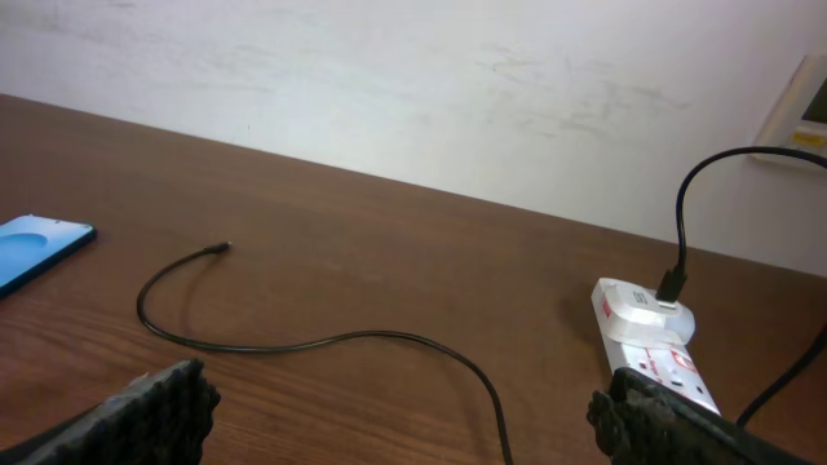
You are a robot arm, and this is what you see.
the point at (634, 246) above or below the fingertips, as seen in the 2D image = above
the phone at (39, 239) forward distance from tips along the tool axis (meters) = 0.259
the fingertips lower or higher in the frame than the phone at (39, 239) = lower
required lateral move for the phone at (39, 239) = left
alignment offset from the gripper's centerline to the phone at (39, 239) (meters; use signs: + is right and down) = -0.332, 0.089
